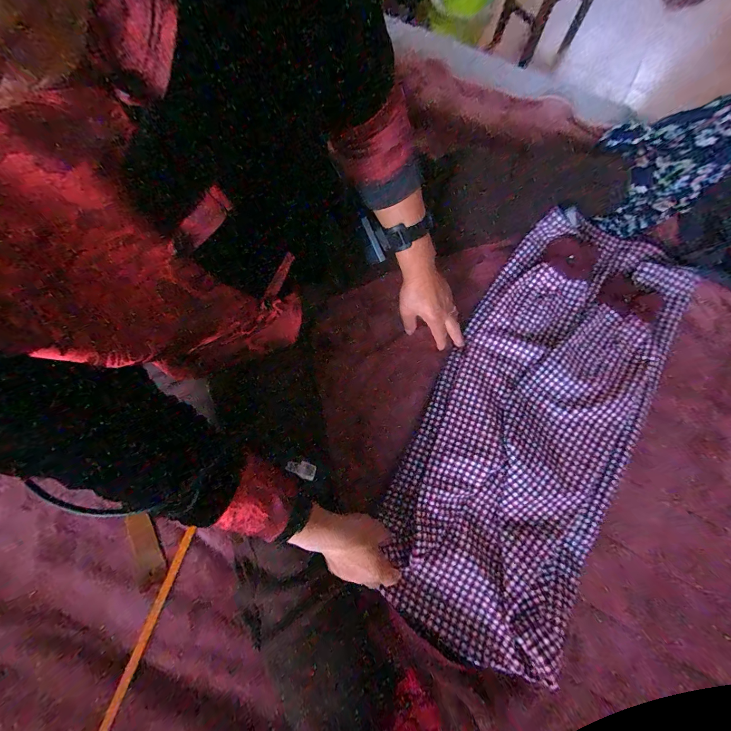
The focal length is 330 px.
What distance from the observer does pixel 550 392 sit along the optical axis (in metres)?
0.54

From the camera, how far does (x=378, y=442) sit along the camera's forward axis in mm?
532

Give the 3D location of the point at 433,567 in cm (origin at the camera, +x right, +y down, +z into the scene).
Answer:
(9.9, 29.5, 48.0)

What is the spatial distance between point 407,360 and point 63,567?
0.61 meters

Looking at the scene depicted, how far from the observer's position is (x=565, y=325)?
56.8cm

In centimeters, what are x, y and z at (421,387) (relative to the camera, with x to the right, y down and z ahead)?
(9.5, 3.8, 55.6)

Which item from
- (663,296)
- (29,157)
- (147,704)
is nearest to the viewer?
(29,157)

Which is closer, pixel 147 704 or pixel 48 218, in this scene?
pixel 48 218

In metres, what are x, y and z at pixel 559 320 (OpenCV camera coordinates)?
(0.337, -0.078, 0.571)

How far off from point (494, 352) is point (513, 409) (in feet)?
0.33

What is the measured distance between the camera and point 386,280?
522 mm

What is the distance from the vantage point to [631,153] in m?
0.62

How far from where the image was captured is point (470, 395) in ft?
1.76

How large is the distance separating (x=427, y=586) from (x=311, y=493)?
9.52 inches

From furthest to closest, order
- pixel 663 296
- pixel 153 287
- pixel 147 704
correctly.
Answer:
pixel 663 296, pixel 147 704, pixel 153 287

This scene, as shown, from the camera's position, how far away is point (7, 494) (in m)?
0.51

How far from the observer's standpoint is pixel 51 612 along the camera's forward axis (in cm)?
46.4

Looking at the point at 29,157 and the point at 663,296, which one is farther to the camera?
the point at 663,296

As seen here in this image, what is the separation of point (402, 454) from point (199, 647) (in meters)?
0.39

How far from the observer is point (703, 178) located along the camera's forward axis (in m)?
0.57

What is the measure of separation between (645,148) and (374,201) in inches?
21.82

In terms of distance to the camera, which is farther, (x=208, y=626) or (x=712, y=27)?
(x=712, y=27)

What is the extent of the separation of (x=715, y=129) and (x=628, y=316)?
0.33 metres
